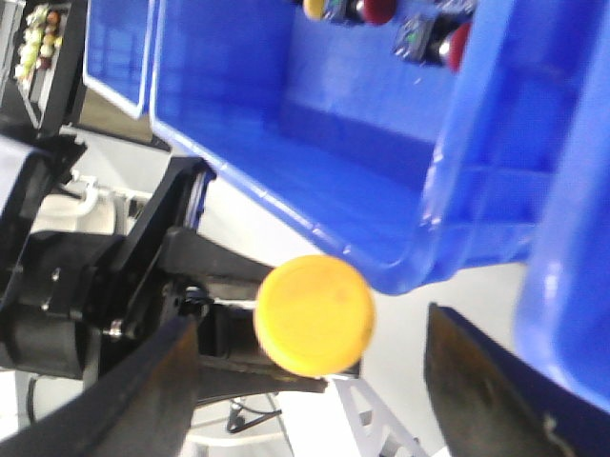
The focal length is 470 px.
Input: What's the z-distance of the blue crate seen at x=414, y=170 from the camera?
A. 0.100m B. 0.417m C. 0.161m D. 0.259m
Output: B.
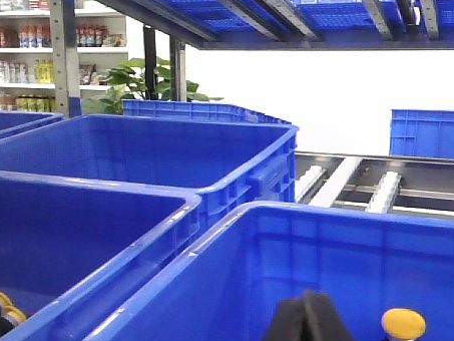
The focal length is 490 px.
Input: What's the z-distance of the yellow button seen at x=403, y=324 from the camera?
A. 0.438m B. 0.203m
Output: A.
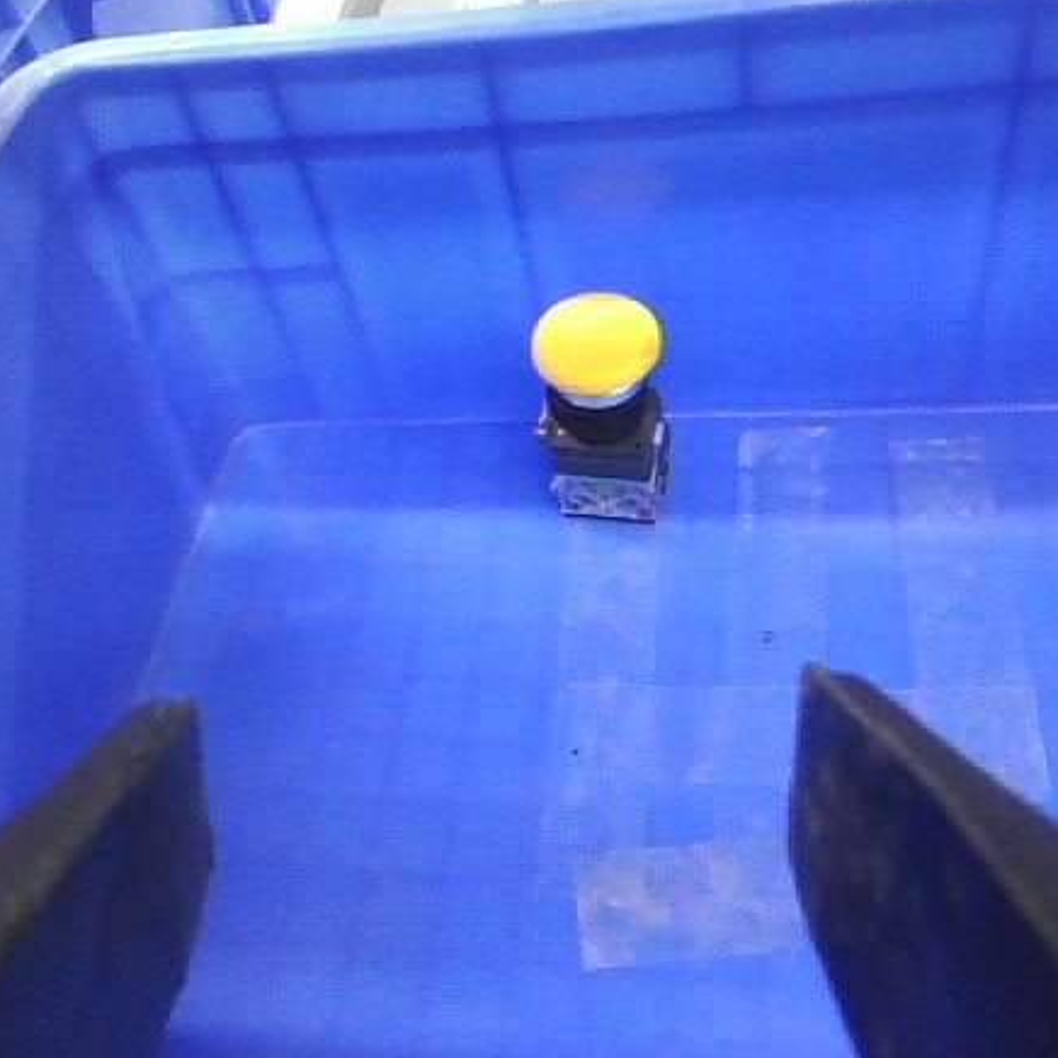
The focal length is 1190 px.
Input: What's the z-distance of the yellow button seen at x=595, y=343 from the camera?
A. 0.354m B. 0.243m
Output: A.
